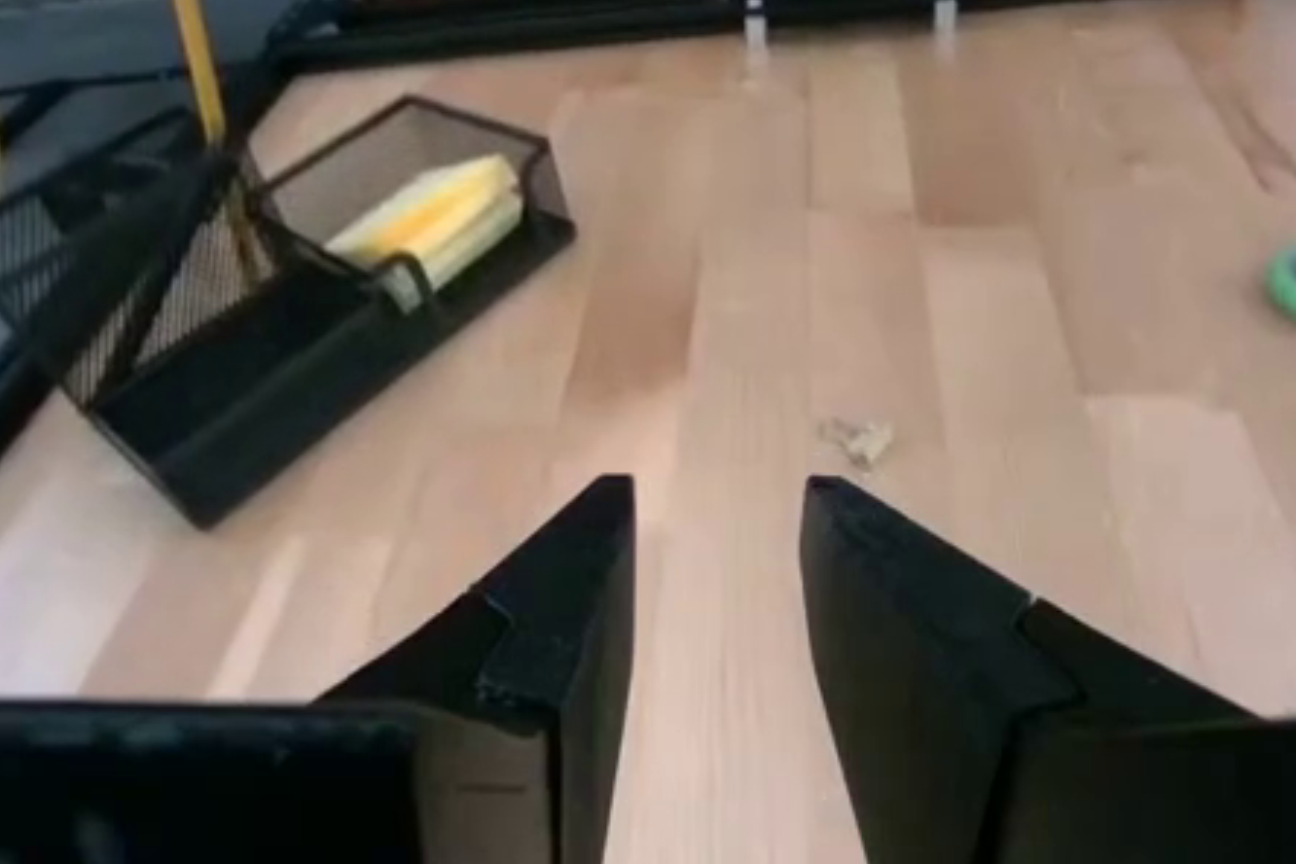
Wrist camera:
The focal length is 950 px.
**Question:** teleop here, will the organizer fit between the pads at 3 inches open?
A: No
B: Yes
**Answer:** A

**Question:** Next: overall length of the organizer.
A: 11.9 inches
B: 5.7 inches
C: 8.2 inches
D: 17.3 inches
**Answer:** C

